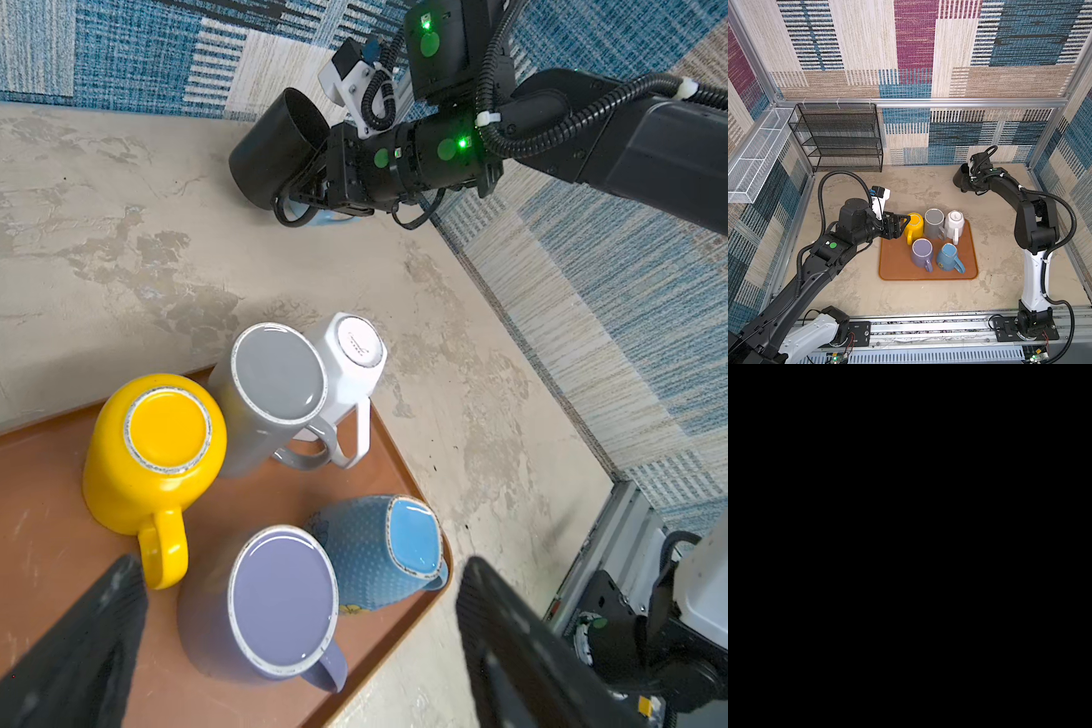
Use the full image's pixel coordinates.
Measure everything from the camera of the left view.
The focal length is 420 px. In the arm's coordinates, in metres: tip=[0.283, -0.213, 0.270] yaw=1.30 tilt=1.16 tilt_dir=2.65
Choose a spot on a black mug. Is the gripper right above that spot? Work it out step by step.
Black mug: pixel (277, 152)
Where the gripper would land: (130, 649)
Error right in the picture ≈ 0.040 m
Error up in the picture ≈ 0.400 m
Picture right, in the arm's axes = (cos(yaw), sin(yaw)) = (cos(1.30), sin(1.30)) = (0.267, 0.964)
Picture up, in the arm's axes = (-sin(yaw), cos(yaw)) = (-0.964, 0.267)
Move = error right × picture right + error up × picture up = 0.040 × (0.267, 0.964) + 0.400 × (-0.964, 0.267) = (-0.375, 0.145) m
Goal = tip + move = (0.283, -0.213) + (-0.375, 0.145) = (-0.092, -0.068) m
Length of the move = √((-0.375)² + 0.145²) = 0.402 m
Lined up (within 0.02 m)? 0.402 ≥ 0.02, so no
